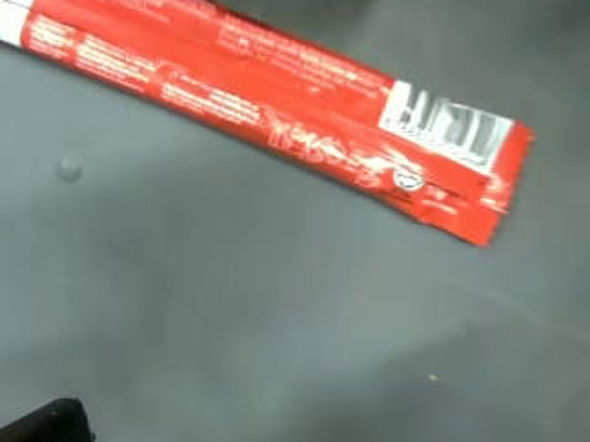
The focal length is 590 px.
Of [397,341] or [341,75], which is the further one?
[397,341]

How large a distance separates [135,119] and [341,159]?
53 millimetres

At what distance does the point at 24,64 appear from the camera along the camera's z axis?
0.15 metres

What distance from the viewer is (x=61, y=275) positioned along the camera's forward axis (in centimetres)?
16.6

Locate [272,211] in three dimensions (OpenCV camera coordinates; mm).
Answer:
(-5, -2, 158)

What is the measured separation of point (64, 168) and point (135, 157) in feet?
0.06

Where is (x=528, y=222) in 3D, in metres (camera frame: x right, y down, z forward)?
(0.064, 0.000, 0.155)

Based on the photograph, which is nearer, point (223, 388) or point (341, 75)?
point (341, 75)

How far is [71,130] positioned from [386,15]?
84 millimetres

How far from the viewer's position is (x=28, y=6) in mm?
141

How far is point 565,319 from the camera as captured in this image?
15.9 cm

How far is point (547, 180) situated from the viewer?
0.15 meters

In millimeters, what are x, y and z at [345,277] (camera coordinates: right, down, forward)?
(14, 15, 161)

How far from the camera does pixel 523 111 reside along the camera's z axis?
5.88 inches

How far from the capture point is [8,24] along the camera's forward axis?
0.465 feet

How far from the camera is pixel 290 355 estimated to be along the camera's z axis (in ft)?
0.55

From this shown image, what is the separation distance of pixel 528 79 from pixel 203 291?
0.339 ft

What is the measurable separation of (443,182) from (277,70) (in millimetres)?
49

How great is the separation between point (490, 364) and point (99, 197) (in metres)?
0.12

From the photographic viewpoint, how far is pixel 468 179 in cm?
14.5

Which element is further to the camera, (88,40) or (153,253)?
(153,253)
